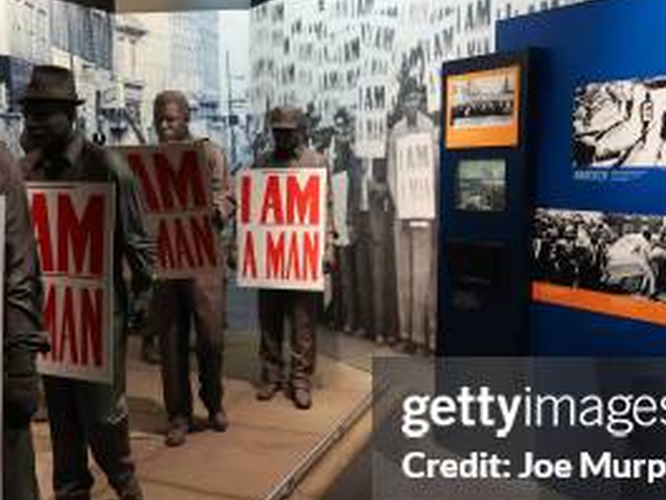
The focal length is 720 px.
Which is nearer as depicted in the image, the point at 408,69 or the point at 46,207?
the point at 46,207

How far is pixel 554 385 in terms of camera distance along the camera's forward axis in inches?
151

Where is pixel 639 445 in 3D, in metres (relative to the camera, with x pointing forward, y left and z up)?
(3.53, -1.37, -0.90)

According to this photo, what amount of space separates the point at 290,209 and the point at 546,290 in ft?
5.43

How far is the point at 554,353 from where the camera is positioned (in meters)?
3.80

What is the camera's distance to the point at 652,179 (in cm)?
332

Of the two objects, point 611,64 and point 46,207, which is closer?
point 46,207

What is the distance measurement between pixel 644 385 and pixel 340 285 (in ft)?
11.8

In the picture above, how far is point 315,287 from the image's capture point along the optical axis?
184 inches

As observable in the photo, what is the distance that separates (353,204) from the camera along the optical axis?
650cm

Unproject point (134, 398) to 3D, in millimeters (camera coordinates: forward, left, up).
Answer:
(5260, 1505, -1116)

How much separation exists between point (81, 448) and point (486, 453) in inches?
88.2

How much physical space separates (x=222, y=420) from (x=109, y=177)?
87.3 inches

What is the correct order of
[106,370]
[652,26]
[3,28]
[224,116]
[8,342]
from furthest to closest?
1. [224,116]
2. [3,28]
3. [652,26]
4. [106,370]
5. [8,342]

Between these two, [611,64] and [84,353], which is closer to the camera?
[84,353]

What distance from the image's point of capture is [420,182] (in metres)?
5.75

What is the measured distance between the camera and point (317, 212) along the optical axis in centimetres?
464

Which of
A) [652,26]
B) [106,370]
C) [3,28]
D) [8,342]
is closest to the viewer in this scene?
[8,342]

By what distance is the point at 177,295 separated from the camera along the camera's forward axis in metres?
4.32

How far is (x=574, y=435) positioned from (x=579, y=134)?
4.90 ft

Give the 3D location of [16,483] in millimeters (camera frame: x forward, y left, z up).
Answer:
(1971, 917, -676)

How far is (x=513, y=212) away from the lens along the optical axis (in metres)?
3.83

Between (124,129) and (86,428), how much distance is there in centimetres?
442
